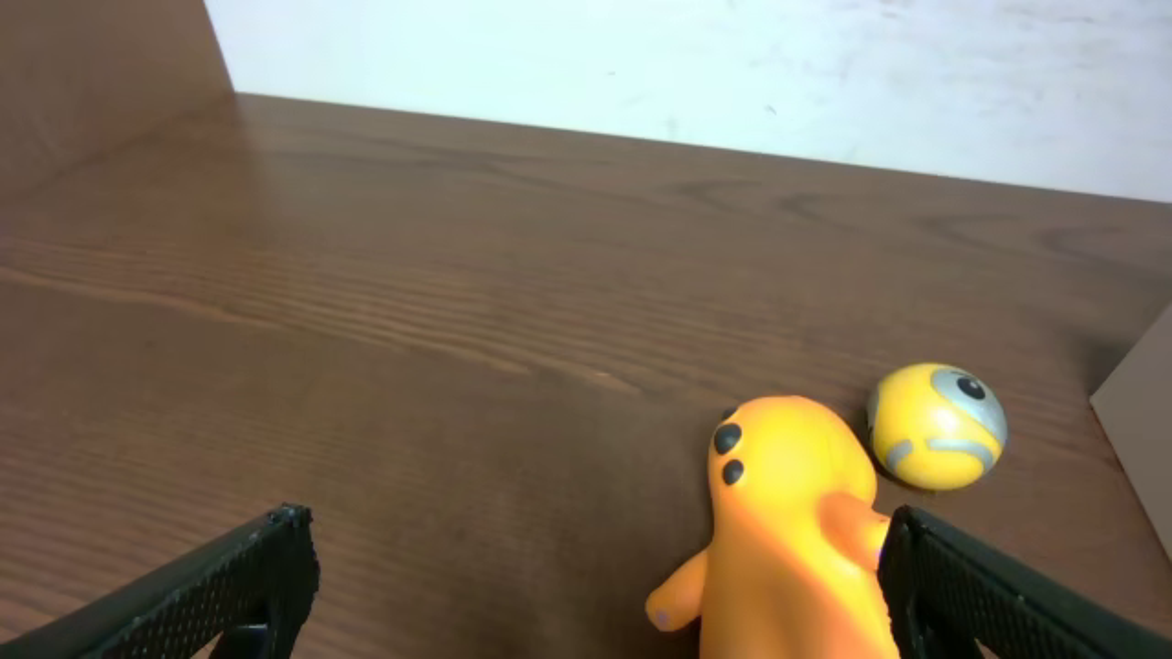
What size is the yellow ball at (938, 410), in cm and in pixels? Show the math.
Actual size ≈ 5.6 cm
Edge pixels: (938, 365), (938, 489)
Size in pixels = 489 − 365 = 124 px
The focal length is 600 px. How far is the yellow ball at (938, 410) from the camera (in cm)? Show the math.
Depth = focal length × actual size / size in pixels = 600 × 5.6 / 124 = 27.1 cm
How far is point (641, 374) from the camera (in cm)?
34.0
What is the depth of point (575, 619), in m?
0.233
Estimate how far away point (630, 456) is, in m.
0.295
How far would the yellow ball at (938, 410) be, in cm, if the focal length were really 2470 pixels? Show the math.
Depth = focal length × actual size / size in pixels = 2470 × 5.6 / 124 = 111.5 cm
